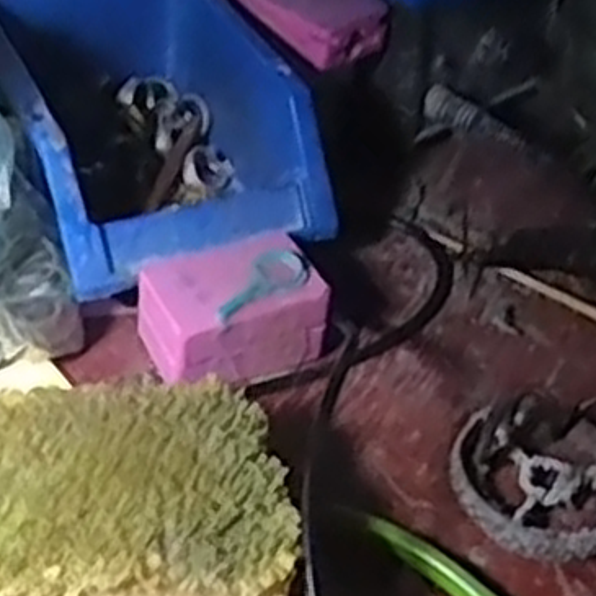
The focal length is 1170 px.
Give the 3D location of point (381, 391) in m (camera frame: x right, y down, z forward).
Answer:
(0.035, 0.039, 0.489)

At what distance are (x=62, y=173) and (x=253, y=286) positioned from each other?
0.09 meters

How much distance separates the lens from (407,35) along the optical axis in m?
0.57

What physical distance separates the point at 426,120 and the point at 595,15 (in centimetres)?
10.2

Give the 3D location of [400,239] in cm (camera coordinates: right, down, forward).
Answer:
(5.0, -2.8, 56.5)

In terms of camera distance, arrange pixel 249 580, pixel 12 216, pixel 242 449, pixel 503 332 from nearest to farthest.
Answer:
pixel 249 580 < pixel 242 449 < pixel 12 216 < pixel 503 332

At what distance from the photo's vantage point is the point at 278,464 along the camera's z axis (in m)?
0.38

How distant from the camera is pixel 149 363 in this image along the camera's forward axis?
0.48 m

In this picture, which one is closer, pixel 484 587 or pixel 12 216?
pixel 484 587

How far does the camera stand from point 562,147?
0.65m

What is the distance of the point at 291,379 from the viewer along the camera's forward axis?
48.8 centimetres

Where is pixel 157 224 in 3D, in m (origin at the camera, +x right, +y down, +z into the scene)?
(-0.059, -0.031, 0.489)

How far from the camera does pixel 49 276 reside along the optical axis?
0.46 metres

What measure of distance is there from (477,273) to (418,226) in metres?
0.05

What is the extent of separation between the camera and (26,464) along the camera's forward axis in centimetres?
37.2

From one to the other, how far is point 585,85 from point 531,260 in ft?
0.38

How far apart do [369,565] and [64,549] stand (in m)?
0.12

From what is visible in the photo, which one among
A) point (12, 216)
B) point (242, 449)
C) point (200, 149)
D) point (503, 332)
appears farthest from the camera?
point (200, 149)

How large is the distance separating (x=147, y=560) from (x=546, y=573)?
0.519ft

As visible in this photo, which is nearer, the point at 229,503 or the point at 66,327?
the point at 229,503

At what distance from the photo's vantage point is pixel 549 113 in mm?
644

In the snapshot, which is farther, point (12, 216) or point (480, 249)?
point (480, 249)

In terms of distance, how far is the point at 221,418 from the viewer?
15.67 inches
